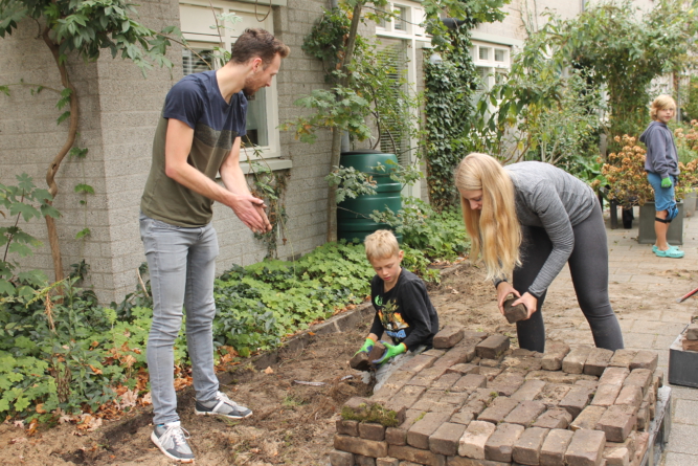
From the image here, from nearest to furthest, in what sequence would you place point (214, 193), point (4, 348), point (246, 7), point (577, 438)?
point (577, 438), point (214, 193), point (4, 348), point (246, 7)

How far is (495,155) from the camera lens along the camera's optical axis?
1003 centimetres

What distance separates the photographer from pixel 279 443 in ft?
11.2

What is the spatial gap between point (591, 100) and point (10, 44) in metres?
11.8

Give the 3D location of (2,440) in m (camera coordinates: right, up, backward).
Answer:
(-1.78, -1.06, -3.39)

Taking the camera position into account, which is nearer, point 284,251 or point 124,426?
point 124,426

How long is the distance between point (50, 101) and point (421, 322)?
3492 mm

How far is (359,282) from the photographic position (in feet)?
20.9

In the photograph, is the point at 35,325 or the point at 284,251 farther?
the point at 284,251

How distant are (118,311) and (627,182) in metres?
7.00

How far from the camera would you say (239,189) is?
3.53m

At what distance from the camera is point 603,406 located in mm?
2729

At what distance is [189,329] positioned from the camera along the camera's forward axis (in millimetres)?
3627

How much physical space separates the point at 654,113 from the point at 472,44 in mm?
4300

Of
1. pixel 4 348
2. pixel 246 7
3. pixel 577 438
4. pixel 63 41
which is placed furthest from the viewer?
pixel 246 7

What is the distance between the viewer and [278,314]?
209 inches

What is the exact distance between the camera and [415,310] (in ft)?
12.5

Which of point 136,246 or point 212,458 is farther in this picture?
point 136,246

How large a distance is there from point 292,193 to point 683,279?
426 cm

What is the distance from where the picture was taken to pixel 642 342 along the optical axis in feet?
16.1

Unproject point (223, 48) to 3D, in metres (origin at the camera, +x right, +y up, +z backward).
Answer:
(-1.23, 1.80, -6.44)

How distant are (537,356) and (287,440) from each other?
4.51 ft

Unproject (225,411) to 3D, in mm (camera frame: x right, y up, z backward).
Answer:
(-695, -1002, -3711)
